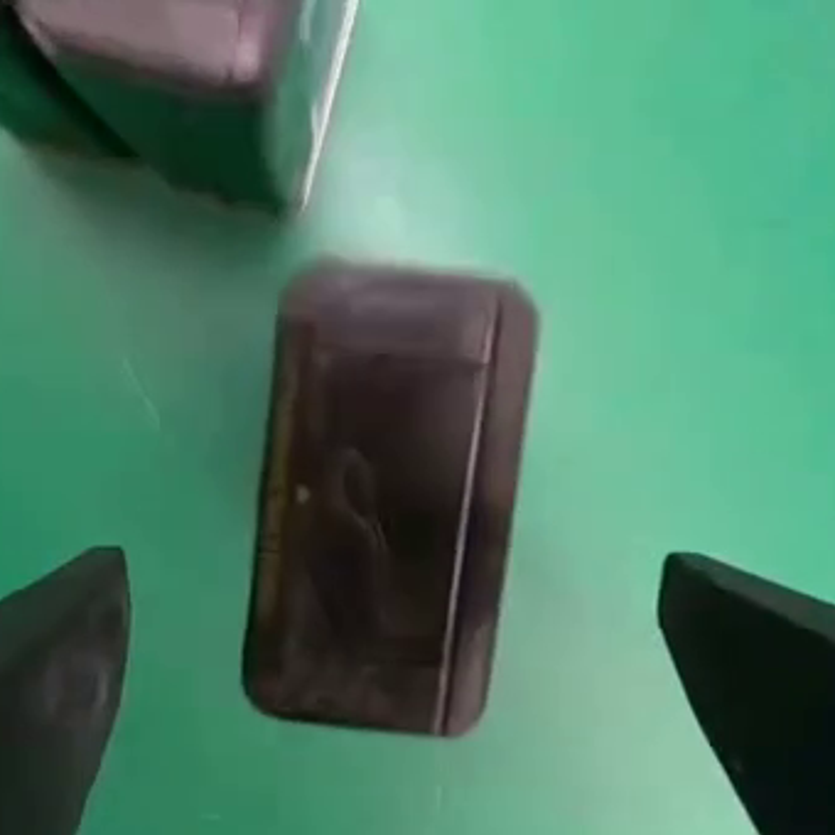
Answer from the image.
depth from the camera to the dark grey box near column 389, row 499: 10 centimeters.
